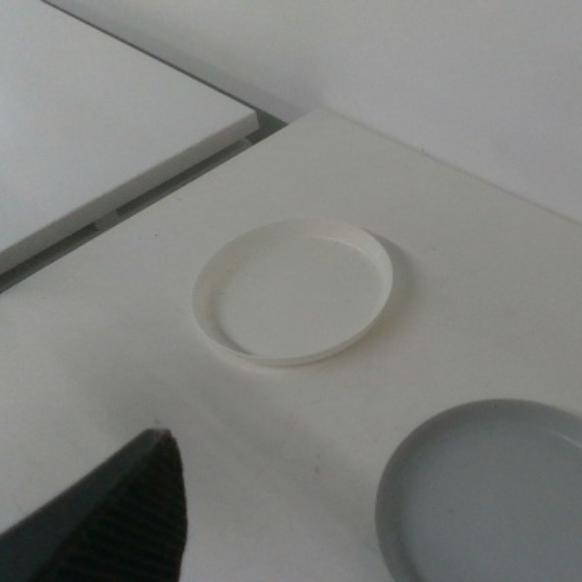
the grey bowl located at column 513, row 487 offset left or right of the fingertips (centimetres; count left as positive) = -9.7
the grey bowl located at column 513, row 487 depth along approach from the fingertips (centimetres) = 33.5
